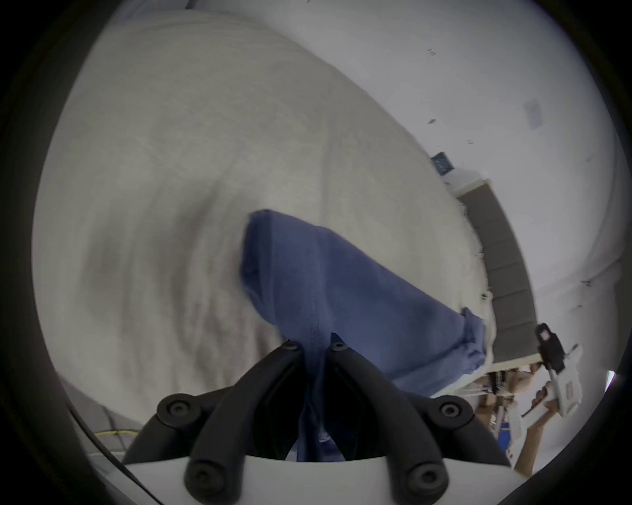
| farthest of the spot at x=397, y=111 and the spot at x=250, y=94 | The spot at x=397, y=111 |
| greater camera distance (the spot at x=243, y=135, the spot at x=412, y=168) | The spot at x=412, y=168 |
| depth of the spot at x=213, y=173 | 11.9cm |
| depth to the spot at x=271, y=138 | 16.5cm |
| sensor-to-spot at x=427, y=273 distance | 29.3cm |
